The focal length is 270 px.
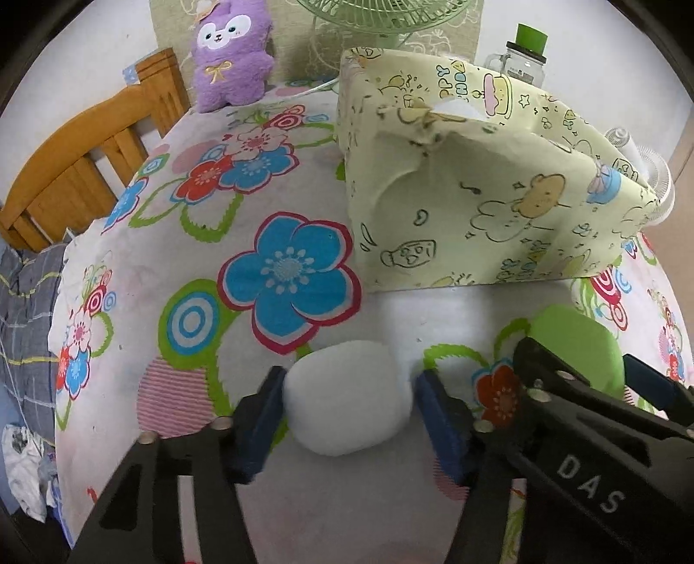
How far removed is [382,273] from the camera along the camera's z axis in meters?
0.12

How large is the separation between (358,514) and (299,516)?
27mm

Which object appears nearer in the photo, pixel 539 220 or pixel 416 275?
pixel 539 220

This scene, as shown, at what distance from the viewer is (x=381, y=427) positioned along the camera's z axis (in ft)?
0.33

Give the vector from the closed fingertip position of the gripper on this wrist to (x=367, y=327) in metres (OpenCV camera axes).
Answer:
(0.009, -0.022, 0.007)

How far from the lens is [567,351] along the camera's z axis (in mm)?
103

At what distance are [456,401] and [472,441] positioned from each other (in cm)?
2.2

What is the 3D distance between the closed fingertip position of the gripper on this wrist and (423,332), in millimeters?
44

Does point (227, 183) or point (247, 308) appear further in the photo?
point (227, 183)

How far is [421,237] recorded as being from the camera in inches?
3.92

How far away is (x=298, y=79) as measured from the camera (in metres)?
0.35

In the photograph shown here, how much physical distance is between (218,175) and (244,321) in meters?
0.16

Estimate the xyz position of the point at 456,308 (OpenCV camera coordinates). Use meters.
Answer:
(0.060, 0.003, 0.142)

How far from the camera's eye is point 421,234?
9.7 centimetres

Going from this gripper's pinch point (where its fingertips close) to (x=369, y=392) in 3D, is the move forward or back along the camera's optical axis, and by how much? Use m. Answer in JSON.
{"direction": "back", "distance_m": 0.027}

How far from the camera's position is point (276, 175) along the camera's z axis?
19.9cm

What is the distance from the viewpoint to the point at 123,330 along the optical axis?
13.3 cm

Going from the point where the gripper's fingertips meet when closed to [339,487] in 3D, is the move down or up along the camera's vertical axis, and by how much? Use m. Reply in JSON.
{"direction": "down", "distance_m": 0.049}

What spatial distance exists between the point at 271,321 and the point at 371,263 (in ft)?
0.20

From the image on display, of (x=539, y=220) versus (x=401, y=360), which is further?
(x=401, y=360)

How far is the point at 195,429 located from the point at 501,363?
16.7cm

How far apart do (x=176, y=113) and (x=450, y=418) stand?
58.3 cm

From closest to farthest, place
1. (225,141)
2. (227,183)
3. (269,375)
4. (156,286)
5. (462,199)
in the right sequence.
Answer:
1. (462,199)
2. (269,375)
3. (156,286)
4. (227,183)
5. (225,141)

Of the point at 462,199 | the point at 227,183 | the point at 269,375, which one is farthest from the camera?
the point at 227,183

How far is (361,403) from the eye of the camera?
0.10 meters

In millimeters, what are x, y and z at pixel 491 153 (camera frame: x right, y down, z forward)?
(41, -44, 61)

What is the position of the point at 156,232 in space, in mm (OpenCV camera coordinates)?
(-161, -59, 174)
